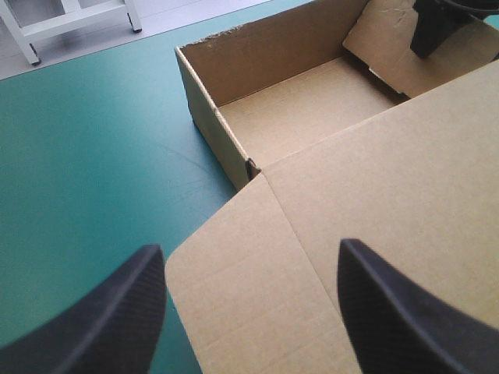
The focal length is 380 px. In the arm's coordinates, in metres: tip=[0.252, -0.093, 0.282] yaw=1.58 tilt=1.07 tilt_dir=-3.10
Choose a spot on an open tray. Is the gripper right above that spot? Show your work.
Open tray: pixel (304, 109)
Going straight down, the gripper lands at: (263, 359)
Offset right in the image ~ 0.060 m
Offset up in the image ~ 0.299 m
Image right, in the arm's axes = (cos(yaw), sin(yaw)) = (cos(1.58), sin(1.58)) = (-0.009, 1.000)
Image up, in the arm's axes = (-sin(yaw), cos(yaw)) = (-1.000, -0.009)
Move = offset right * image right + offset up * image up = 0.060 * (-0.009, 1.000) + 0.299 * (-1.000, -0.009) = (-0.300, 0.057) m
Target = tip + move = (0.252, -0.093) + (-0.300, 0.057) = (-0.048, -0.036) m
Length of the move = sqrt((-0.300)**2 + 0.057**2) = 0.305 m
Lined up (within 0.02 m)? 0.305 >= 0.02, so no
